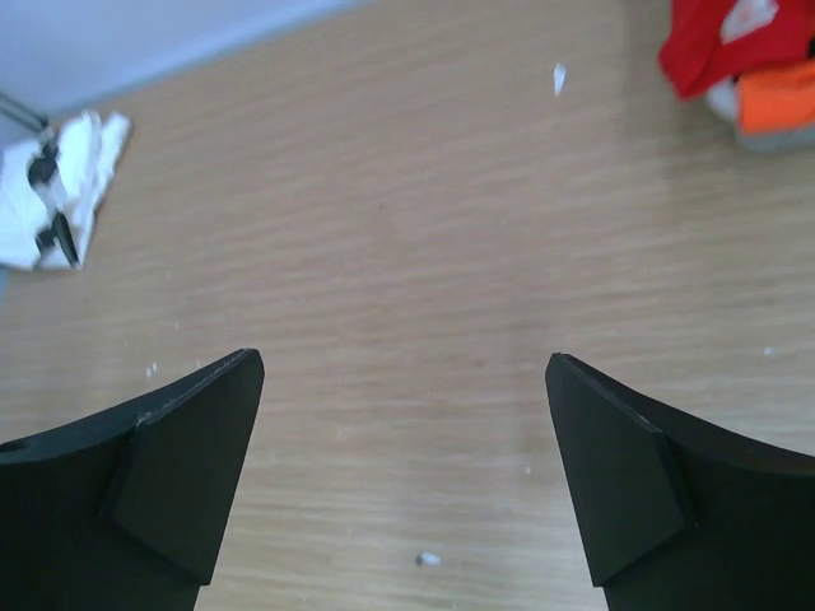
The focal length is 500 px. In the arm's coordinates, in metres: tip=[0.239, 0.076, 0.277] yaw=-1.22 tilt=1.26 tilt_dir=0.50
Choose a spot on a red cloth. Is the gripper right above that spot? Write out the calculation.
Red cloth: pixel (694, 56)
Where the gripper would land: (549, 439)
Offset right in the image ≈ 0.122 m
Offset up in the image ≈ 0.200 m
Image right, in the arm's axes = (cos(yaw), sin(yaw)) = (cos(-1.22), sin(-1.22)) = (0.344, -0.939)
Image up, in the arm's axes = (-sin(yaw), cos(yaw)) = (0.939, 0.344)
Move = offset right × image right + offset up × image up = 0.122 × (0.344, -0.939) + 0.200 × (0.939, 0.344) = (0.230, -0.046) m
Goal = tip + move = (0.239, 0.076) + (0.230, -0.046) = (0.469, 0.030) m
Distance to move = √(0.230² + (-0.046)²) = 0.235 m
Lined up (within 0.02 m)? 0.235 ≥ 0.02, so no
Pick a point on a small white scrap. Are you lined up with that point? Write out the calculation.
Small white scrap: pixel (558, 77)
Where the gripper would land: (549, 439)
Offset right in the image ≈ 0.039 m
Offset up in the image ≈ 0.329 m
Image right, in the arm's axes = (cos(yaw), sin(yaw)) = (cos(-1.22), sin(-1.22)) = (0.344, -0.939)
Image up, in the arm's axes = (-sin(yaw), cos(yaw)) = (0.939, 0.344)
Move = offset right × image right + offset up × image up = 0.039 × (0.344, -0.939) + 0.329 × (0.939, 0.344) = (0.322, 0.077) m
Goal = tip + move = (0.239, 0.076) + (0.322, 0.077) = (0.561, 0.153) m
Distance to move = √(0.322² + 0.077²) = 0.331 m
Lined up (within 0.02 m)? 0.331 ≥ 0.02, so no
